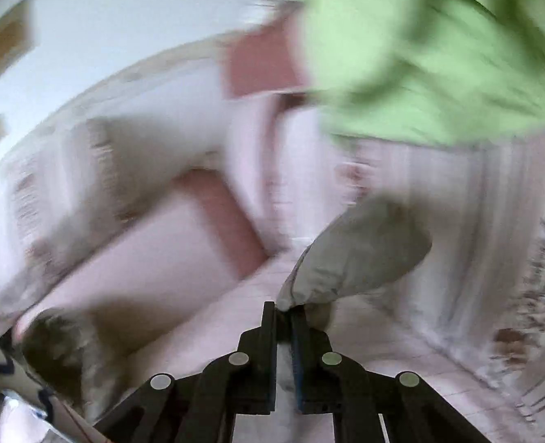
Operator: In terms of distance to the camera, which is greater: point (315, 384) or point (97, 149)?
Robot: point (97, 149)
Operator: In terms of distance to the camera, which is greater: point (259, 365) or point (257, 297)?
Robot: point (257, 297)
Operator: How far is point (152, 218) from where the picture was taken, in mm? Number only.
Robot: 529
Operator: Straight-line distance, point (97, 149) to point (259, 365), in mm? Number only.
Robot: 561
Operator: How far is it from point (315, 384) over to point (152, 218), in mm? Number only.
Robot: 549
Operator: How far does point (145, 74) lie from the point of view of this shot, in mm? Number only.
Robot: 541
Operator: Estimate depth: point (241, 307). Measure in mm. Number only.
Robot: 488
